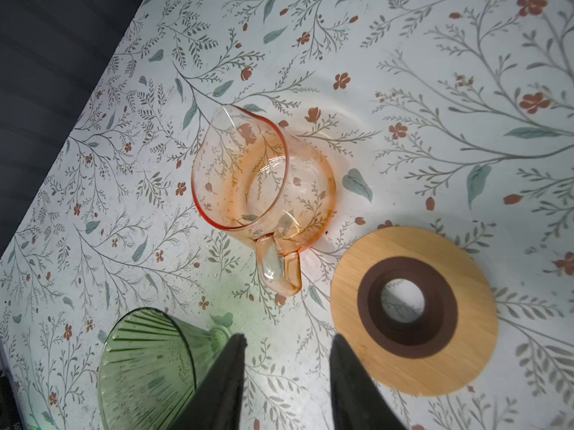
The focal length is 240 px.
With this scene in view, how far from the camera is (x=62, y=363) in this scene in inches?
12.89

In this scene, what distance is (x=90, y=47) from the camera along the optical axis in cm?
40.2

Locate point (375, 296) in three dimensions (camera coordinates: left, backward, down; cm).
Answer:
(-6.5, -17.8, 5.6)

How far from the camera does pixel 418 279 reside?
16.9cm

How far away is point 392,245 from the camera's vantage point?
0.561ft

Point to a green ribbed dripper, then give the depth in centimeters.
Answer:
(145, 364), 20.9 centimeters

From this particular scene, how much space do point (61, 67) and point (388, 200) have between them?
21.25 inches

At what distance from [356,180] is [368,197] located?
18 mm

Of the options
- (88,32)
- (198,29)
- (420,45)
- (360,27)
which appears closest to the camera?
(420,45)

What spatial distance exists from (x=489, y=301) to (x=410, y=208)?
0.246 ft

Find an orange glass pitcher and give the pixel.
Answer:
(253, 175)

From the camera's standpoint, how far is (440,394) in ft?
0.485

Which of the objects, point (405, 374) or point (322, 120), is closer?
point (405, 374)

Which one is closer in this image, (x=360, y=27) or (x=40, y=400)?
(x=360, y=27)

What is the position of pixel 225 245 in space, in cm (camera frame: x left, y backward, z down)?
(6.5, -25.6, 3.0)

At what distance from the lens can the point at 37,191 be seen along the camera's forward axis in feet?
1.480

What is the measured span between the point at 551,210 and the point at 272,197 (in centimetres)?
20.8

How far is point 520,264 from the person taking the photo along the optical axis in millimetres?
162

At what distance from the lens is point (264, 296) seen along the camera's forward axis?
230mm
